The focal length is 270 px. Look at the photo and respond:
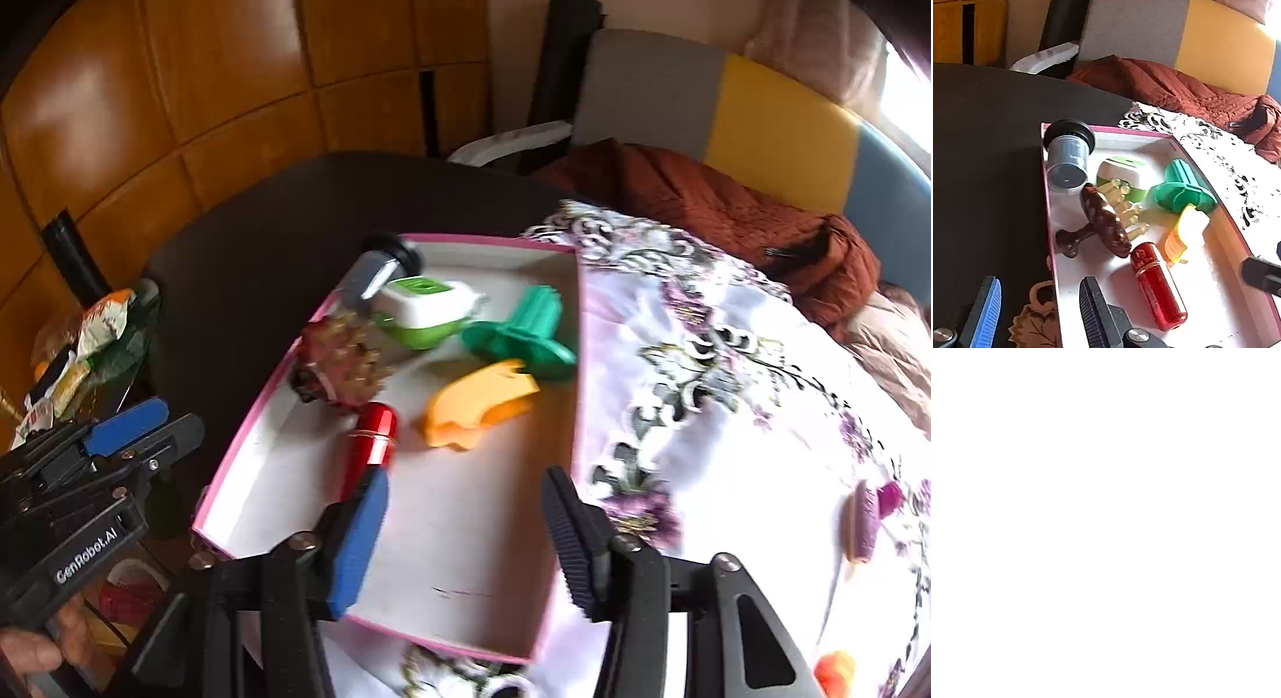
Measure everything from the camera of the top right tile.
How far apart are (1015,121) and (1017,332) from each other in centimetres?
30.3

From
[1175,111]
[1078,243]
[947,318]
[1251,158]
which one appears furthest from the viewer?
[1175,111]

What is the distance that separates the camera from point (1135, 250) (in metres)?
0.21

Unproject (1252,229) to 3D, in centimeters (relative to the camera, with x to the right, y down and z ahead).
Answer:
(20.2, 6.5, 32.4)

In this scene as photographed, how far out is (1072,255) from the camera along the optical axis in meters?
0.20

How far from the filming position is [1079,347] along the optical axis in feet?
0.50

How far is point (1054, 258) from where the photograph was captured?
0.17 m

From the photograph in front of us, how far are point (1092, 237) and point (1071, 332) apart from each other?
87 mm

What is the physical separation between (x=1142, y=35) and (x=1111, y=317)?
3.462ft

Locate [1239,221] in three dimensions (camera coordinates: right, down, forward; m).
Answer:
(0.179, 0.054, 0.324)

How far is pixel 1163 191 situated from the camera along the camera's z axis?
276 mm

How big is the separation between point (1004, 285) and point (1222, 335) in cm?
18.6

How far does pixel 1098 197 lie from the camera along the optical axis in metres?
0.19

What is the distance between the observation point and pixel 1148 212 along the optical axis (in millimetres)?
280

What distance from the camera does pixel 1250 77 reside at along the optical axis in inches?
35.81

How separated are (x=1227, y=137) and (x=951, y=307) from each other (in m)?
0.54

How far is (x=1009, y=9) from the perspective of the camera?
1211mm

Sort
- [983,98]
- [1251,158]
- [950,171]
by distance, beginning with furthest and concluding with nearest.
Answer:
1. [1251,158]
2. [983,98]
3. [950,171]

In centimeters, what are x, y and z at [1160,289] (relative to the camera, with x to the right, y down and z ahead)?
(4.3, 8.2, 18.5)

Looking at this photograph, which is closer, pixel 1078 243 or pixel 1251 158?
pixel 1078 243

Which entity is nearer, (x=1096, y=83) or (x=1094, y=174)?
(x=1094, y=174)

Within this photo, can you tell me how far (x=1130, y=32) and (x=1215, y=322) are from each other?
1.01m
